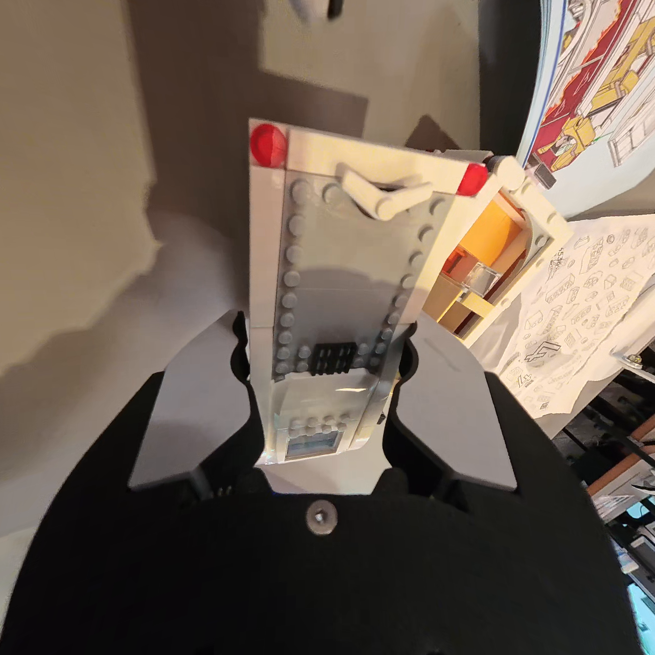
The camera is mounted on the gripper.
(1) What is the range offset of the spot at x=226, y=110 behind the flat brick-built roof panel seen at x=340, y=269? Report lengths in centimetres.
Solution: 3.9 centimeters
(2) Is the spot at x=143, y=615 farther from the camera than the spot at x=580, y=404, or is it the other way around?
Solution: the spot at x=580, y=404
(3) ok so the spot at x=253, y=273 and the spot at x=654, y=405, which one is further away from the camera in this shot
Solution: the spot at x=654, y=405
